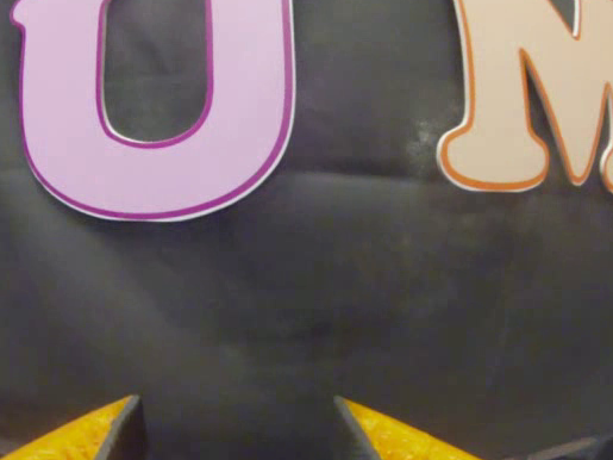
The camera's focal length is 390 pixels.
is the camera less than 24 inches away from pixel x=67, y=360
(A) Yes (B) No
(A)
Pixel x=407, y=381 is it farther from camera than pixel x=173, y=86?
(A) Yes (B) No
(A)
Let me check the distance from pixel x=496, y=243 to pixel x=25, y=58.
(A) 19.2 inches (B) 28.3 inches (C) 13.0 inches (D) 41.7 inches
(A)
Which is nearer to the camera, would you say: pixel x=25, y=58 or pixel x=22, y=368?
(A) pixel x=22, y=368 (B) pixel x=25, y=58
(B)
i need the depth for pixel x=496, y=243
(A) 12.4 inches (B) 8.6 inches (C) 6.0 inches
(A)
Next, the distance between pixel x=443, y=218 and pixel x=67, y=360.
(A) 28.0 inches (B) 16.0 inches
(B)
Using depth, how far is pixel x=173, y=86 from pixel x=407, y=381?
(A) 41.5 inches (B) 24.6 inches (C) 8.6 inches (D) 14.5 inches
(D)
